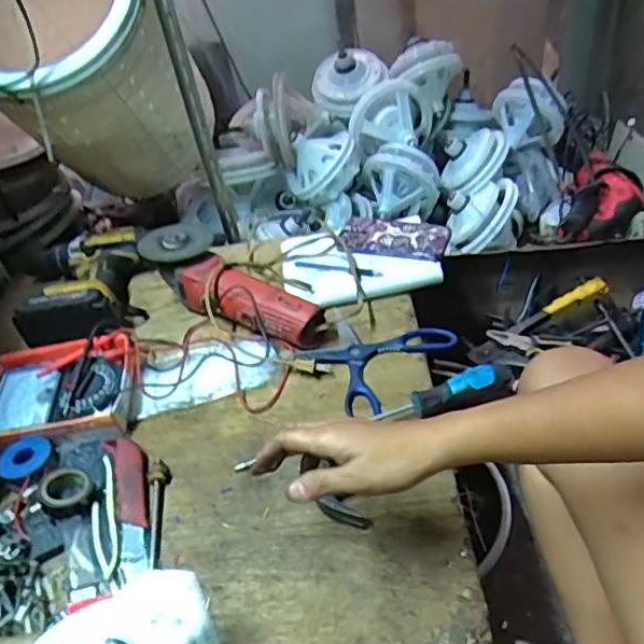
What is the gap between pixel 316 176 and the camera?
43.74 inches

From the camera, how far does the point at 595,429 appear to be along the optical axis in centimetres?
41.3

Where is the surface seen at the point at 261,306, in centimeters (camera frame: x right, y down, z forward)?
(-7.4, -1.8, 75.8)

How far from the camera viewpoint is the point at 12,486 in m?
0.66

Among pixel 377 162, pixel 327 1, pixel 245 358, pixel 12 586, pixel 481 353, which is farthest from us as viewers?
pixel 327 1

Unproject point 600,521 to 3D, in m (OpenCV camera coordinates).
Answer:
(0.251, 0.180, 0.525)

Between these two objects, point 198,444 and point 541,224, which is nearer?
point 198,444

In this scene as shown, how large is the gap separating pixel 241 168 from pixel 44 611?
794 mm

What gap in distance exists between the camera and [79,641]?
15.33 inches

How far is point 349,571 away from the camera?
0.53 metres

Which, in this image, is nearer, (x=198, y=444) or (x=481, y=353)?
(x=198, y=444)

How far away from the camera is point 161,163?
1058 millimetres

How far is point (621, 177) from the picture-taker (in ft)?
3.52

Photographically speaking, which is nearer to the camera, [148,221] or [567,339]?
[567,339]

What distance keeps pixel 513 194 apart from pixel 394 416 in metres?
0.56

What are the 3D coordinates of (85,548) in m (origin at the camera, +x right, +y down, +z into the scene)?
(-0.223, 0.215, 0.586)

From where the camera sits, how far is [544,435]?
1.387 ft

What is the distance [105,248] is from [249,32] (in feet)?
2.16

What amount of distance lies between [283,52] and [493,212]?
0.62 meters

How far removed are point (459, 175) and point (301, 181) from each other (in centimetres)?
28.6

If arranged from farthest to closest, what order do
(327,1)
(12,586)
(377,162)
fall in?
(327,1) > (377,162) > (12,586)

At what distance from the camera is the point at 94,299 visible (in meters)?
0.79

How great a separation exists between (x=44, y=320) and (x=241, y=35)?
0.83 meters
